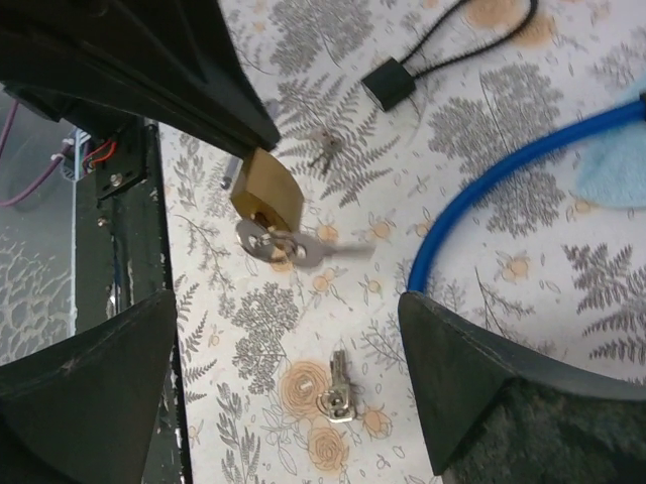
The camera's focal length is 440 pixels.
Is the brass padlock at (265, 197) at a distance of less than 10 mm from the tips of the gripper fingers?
No

